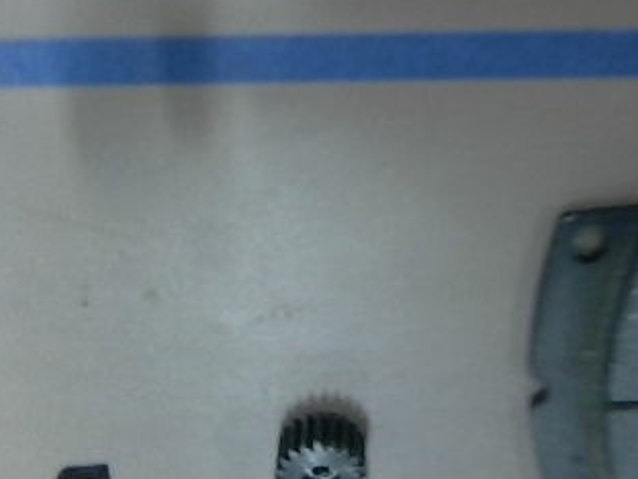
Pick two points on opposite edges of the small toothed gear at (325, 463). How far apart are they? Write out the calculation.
Real size ≈ 2.0 cm
Opposite edges: (277, 463), (365, 463)
Apparent size = 365 − 277 = 88 px
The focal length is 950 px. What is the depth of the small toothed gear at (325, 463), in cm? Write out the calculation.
Depth = focal length × real size / apparent size = 950 × 2.0 / 88 = 21.6 cm
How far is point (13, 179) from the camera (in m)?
0.20
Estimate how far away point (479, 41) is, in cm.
18.7
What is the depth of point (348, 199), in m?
0.20
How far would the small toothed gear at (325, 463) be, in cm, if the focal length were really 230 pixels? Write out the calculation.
Depth = focal length × real size / apparent size = 230 × 2.0 / 88 = 5.2 cm
